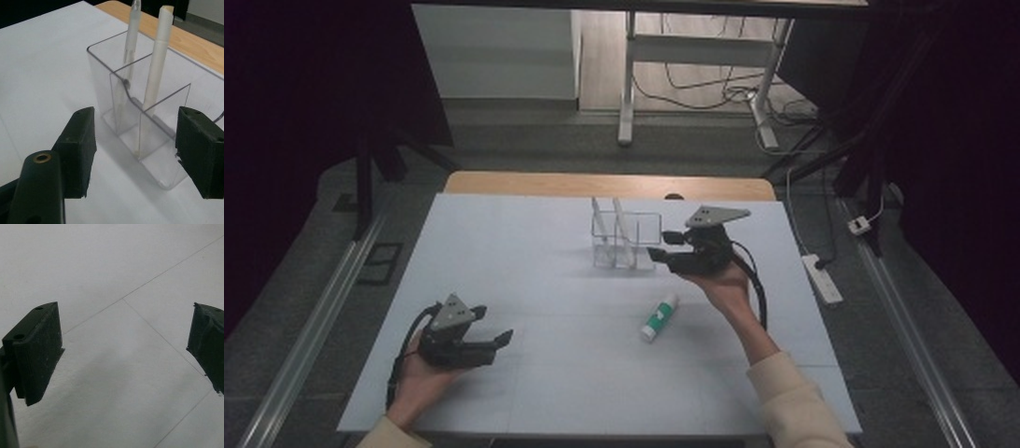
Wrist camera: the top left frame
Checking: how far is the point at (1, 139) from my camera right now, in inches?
10.1 in.

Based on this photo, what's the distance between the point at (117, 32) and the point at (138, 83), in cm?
25.2 cm.

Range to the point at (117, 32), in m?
0.413 m.

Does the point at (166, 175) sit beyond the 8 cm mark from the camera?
Yes.

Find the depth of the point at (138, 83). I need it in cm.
20.0 cm.

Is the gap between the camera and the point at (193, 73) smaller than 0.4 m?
Yes.

